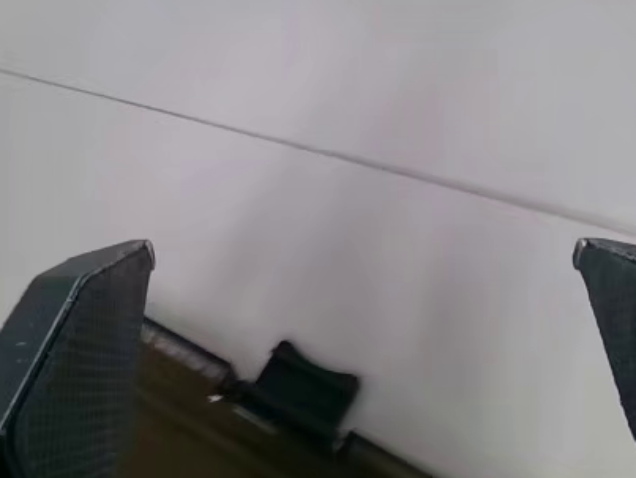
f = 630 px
Q: what depth is point column 16, row 74 at
Give it in meters. Tell me briefly.
A: It's roughly 0.327 m from the lens.
Q: Compare the depth of point column 134, row 347 and point column 82, row 437. Which is farther? Tell me briefly.
A: Farther: point column 134, row 347
Q: Which one is less deep in the scene, point column 389, row 147 or point column 635, row 369? Tell me briefly.
A: The closer one is point column 635, row 369.
Q: farther from camera: point column 3, row 392 than point column 311, row 362?
A: no
Q: Between point column 389, row 147 and point column 16, row 74, how far is it, in meters? Tell me briefly.
A: Estimated: 0.209 m.
